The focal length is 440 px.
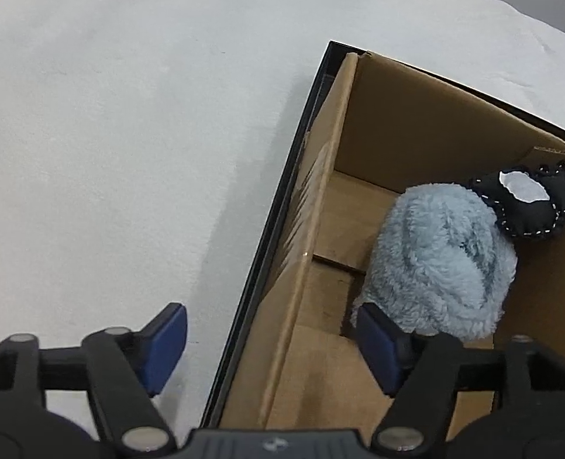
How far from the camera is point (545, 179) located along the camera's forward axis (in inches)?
8.32

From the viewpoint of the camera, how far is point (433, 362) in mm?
88

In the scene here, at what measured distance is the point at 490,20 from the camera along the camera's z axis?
19.44 inches

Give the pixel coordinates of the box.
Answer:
(313, 240)

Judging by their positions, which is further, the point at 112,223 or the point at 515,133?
the point at 112,223

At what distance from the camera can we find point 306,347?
0.216 m

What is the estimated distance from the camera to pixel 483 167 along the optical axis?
24.2 cm

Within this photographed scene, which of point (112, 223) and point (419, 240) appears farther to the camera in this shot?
point (112, 223)

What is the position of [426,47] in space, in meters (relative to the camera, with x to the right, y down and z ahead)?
(0.154, -0.192, 0.419)

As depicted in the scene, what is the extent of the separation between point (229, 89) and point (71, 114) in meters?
0.124

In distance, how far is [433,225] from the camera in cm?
19.2

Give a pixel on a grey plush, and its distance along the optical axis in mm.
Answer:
(442,263), 188 mm

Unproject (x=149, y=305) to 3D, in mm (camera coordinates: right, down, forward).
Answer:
(-72, 42, 229)

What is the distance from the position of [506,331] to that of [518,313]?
0.014 metres

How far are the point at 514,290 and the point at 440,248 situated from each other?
0.088m

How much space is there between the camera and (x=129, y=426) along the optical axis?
0.211ft

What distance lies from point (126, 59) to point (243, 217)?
0.178m

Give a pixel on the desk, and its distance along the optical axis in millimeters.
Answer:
(44, 99), 290 millimeters

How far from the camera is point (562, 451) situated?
5.2cm

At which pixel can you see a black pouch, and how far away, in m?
(530, 204), 0.200 m

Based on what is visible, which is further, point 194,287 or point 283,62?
point 283,62
